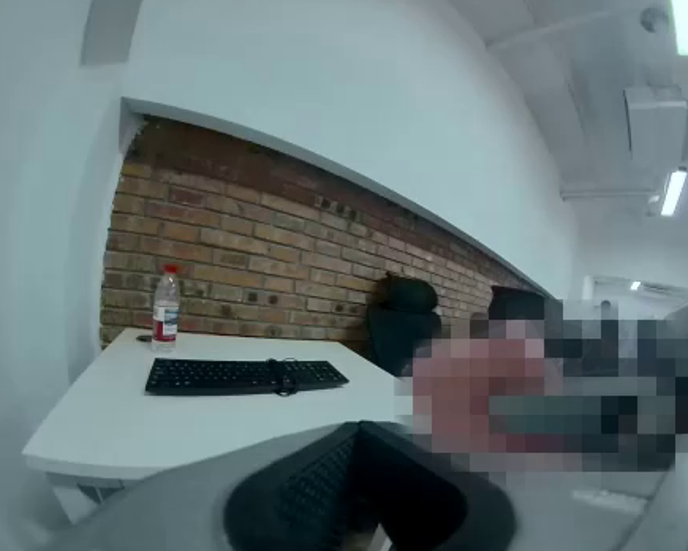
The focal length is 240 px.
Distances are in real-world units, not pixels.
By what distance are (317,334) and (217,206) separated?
61.6cm

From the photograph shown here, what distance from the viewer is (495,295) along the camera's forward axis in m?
1.081

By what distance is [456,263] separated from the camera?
142.6 cm

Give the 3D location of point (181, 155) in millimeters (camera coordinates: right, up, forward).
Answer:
(-538, 411, 689)

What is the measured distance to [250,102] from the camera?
0.649 m

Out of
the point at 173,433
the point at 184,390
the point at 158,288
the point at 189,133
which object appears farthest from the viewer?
the point at 189,133

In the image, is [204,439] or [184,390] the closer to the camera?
[204,439]

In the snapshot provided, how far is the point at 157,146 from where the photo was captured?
25.42 inches

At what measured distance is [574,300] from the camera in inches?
100.23

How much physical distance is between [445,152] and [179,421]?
4.621 ft

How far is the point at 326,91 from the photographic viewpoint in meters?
0.774

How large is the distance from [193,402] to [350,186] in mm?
948

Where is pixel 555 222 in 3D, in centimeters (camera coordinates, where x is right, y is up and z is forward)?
(241.1, 69.1, 219.8)

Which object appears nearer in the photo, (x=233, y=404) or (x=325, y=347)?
(x=233, y=404)

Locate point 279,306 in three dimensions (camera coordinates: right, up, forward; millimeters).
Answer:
(-247, -114, 886)

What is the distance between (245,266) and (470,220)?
1166 millimetres

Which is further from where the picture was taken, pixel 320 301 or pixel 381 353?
pixel 320 301

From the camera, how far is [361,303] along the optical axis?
1.075 metres

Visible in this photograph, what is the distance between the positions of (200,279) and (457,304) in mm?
1438

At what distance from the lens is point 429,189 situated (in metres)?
1.058

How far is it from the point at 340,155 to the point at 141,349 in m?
0.857

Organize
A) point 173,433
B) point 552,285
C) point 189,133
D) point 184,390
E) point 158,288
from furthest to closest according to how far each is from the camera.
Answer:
point 552,285
point 189,133
point 158,288
point 184,390
point 173,433

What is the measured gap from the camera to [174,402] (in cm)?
34.4
